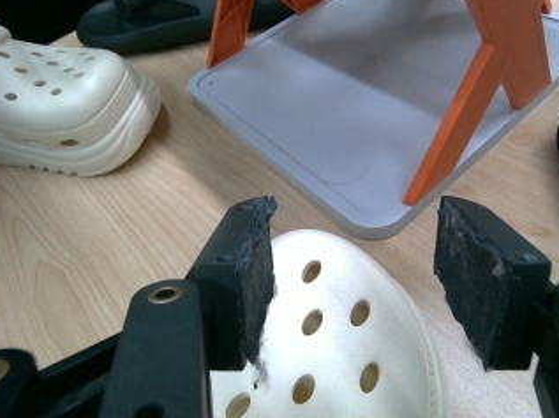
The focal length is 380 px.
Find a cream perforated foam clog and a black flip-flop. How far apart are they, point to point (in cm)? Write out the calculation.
Cream perforated foam clog: at (55, 106), depth ≈ 26.1 cm
Black flip-flop: at (136, 23), depth ≈ 41.2 cm
Offset across the image ≈ 13.1 cm
Depth offset = 41.2 - 26.1 = 15.1 cm
Distance = sqrt(offset across the image^2 + depth offset^2) = sqrt(13.1^2 + 15.1^2) = 20.0 cm
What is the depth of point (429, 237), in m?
0.221
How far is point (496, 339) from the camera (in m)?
0.076
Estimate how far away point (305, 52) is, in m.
0.341
